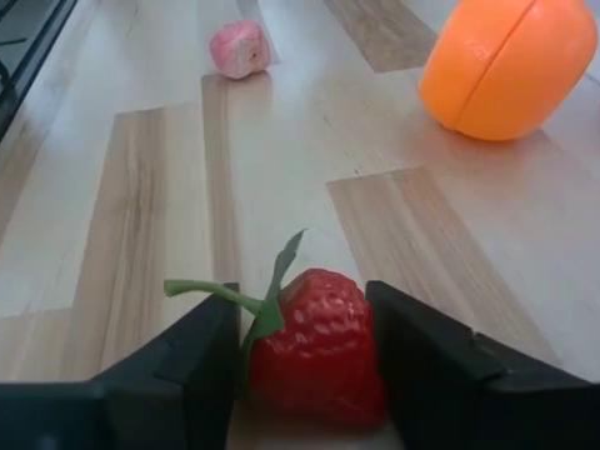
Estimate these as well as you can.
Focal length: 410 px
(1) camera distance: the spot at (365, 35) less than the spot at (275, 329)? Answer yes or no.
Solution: no
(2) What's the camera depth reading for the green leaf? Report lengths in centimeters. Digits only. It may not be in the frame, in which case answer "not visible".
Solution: 9.3
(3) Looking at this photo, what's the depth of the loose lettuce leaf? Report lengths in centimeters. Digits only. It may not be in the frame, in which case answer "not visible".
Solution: not visible
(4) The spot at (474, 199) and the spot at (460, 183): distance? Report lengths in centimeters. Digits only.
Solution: 0.8
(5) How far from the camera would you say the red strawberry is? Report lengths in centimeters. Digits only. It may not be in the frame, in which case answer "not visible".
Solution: 8.4
